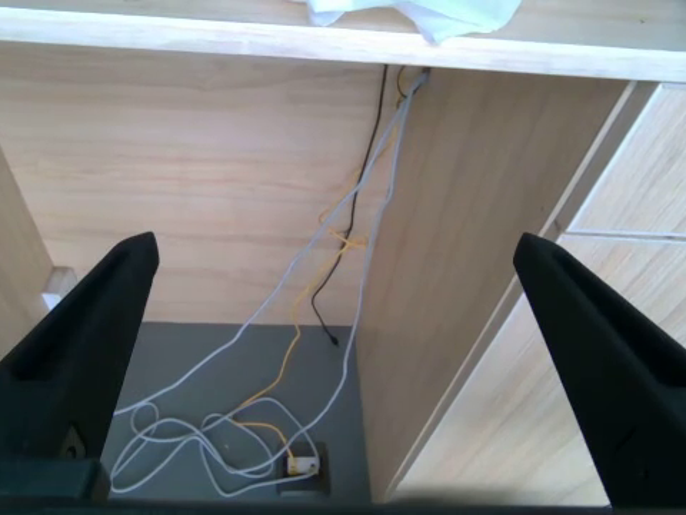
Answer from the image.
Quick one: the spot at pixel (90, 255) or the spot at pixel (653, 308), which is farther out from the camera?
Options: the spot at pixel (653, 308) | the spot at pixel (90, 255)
the spot at pixel (90, 255)
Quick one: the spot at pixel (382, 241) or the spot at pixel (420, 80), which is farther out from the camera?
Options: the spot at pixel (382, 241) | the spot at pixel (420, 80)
the spot at pixel (382, 241)
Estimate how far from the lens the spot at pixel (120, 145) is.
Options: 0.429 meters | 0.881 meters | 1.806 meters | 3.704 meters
0.881 meters
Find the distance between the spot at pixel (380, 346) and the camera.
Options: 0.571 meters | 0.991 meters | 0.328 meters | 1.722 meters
0.991 meters
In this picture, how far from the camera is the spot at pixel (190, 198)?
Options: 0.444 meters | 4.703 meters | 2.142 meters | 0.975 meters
0.975 meters
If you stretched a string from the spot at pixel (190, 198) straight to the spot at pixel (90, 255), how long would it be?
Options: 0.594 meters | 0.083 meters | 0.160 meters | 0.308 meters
0.308 meters
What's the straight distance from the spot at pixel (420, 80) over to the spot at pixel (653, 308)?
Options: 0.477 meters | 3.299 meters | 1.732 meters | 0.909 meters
0.477 meters
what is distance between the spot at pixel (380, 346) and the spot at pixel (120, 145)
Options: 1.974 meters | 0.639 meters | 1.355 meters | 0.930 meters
0.639 meters
